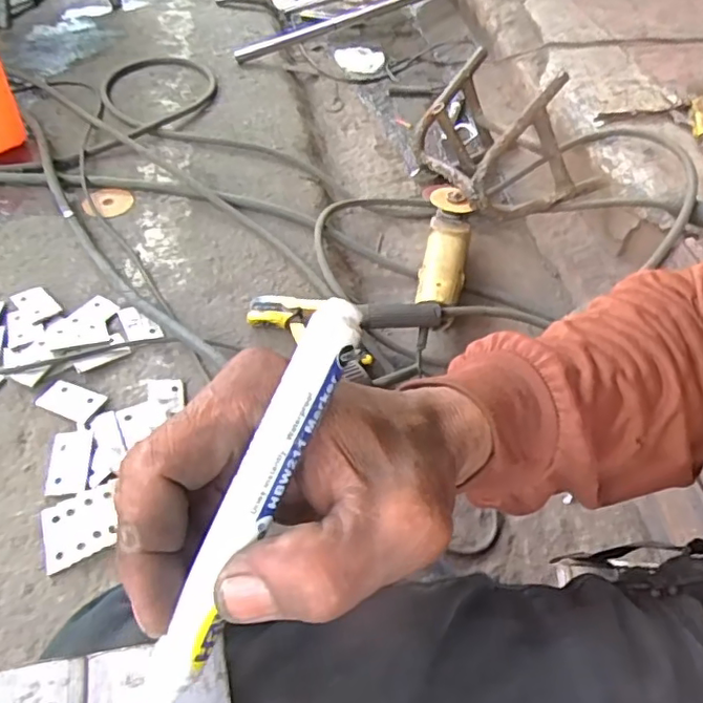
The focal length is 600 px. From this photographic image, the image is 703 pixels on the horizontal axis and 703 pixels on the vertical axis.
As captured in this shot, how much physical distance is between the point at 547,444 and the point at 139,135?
983mm

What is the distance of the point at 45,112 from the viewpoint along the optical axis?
1093 millimetres

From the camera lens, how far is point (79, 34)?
1.31m

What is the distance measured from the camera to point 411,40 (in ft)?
4.94

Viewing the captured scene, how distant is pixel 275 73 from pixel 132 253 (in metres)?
0.65

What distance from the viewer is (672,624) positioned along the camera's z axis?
266mm

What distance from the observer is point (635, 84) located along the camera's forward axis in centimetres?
108.3

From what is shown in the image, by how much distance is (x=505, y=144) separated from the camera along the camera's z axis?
0.86 meters

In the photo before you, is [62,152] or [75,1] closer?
[62,152]

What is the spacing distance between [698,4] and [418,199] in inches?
34.60

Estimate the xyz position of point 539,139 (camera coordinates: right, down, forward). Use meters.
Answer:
(0.279, -0.315, 0.884)

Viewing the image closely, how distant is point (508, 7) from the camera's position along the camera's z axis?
4.388 ft

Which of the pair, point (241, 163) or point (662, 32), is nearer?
point (241, 163)

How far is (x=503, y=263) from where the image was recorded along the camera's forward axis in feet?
3.20

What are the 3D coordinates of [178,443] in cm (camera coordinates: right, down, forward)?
(-4.8, 2.5, 16.5)

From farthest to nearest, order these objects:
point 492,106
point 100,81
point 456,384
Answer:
1. point 492,106
2. point 100,81
3. point 456,384

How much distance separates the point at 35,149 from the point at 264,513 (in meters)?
1.08

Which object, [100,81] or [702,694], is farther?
[100,81]

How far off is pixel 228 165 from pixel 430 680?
963 mm

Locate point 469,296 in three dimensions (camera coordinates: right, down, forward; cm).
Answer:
(17.5, -8.2, 88.2)

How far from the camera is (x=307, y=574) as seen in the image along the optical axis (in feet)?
0.49

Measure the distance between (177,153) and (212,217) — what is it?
187 millimetres

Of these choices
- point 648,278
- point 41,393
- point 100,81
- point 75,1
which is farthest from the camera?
point 75,1
